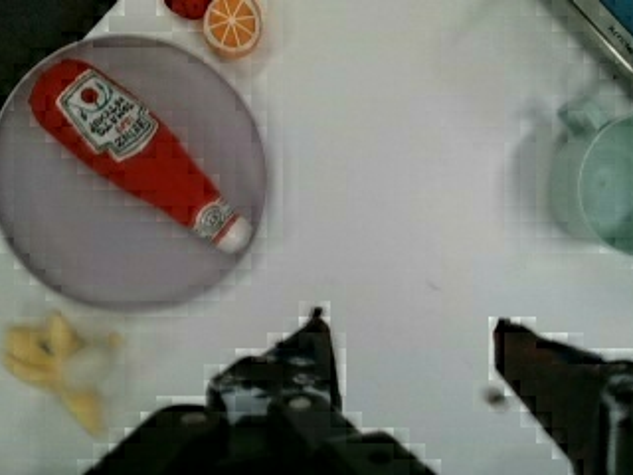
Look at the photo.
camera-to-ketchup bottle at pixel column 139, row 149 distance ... 50.5 cm
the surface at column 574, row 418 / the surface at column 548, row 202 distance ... 46.9 cm
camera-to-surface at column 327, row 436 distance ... 9.4 cm
